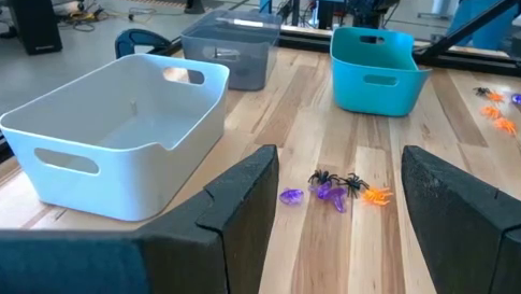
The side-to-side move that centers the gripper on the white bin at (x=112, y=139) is 0.246 meters left.
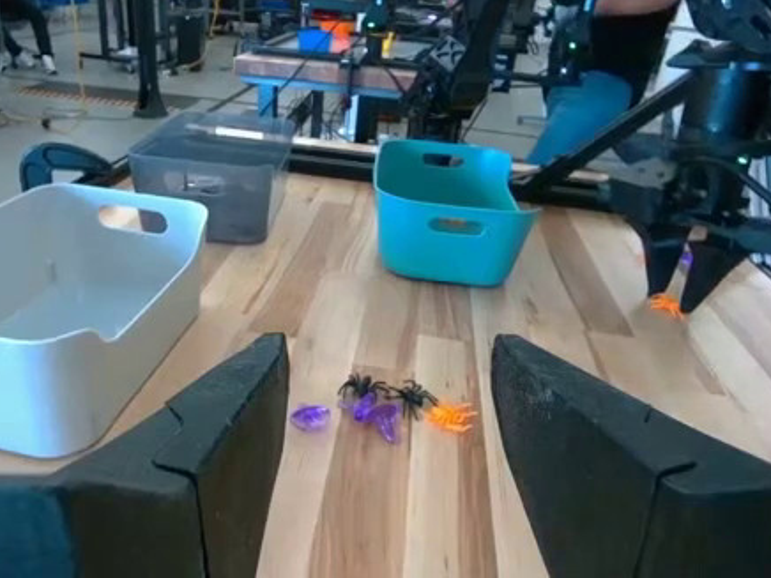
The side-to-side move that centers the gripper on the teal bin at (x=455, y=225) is 0.088 meters right.
